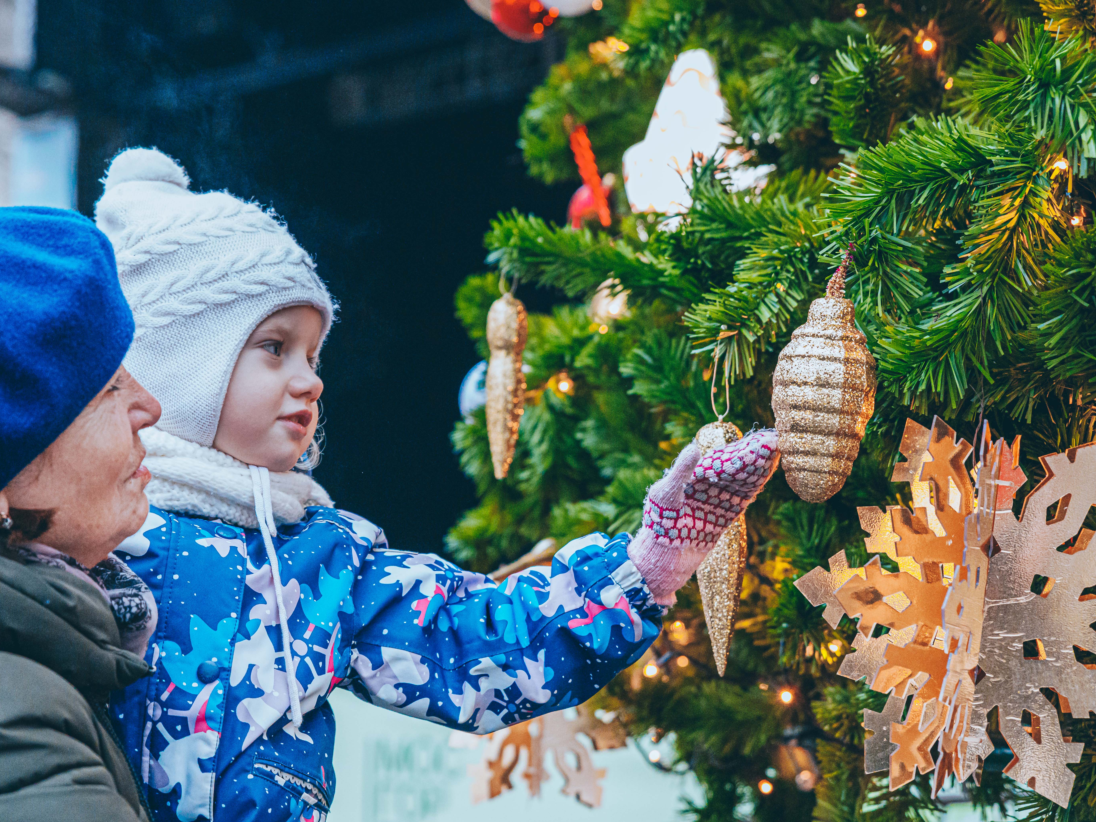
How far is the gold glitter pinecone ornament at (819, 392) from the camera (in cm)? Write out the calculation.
Edges: (838, 267), (836, 492)
Actual size ≈ 15.7 cm
Size in the image = √((838 − 836)² + (492 − 267)²) = 225 px
Focal length ≈ 3370 px
Depth = focal length × actual size ÷ size in the image = 3370 × 15.7 ÷ 225 = 235.2 cm
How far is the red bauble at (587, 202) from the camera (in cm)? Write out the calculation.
Edges: (607, 174), (607, 226)
Actual size ≈ 4.7 cm
Size in the image = 226 − 174 = 52 px
Depth = focal length × actual size ÷ size in the image = 3370 × 4.7 ÷ 52 = 304.6 cm
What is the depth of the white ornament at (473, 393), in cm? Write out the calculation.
Edges: (484, 360), (463, 418)
Actual size ≈ 5.5 cm
Size in the image = √((484 − 463)² + (418 − 360)²) = 62 px
Depth = focal length × actual size ÷ size in the image = 3370 × 5.5 ÷ 62 = 299.0 cm
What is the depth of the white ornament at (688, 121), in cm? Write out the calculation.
Edges: (685, 51), (763, 185)
Actual size ≈ 12.5 cm
Size in the image = √((763 − 685)² + (185 − 51)²) = 155 px
Depth = focal length × actual size ÷ size in the image = 3370 × 12.5 ÷ 155 = 271.8 cm
